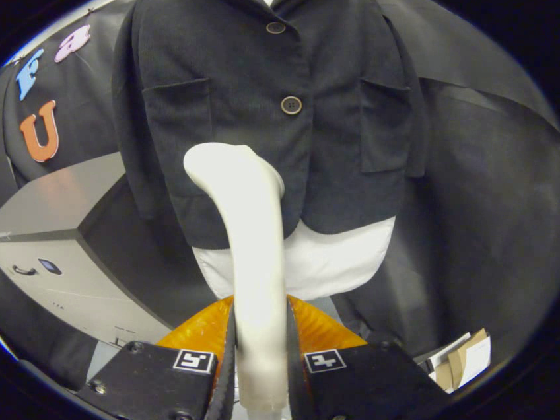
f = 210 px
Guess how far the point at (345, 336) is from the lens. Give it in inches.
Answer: 3.4in.
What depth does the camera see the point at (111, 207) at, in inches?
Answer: 8.2in.
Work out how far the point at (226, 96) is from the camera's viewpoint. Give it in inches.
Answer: 7.4in.
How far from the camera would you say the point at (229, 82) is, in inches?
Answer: 7.1in.
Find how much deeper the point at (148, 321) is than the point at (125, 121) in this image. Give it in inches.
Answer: 3.1in.
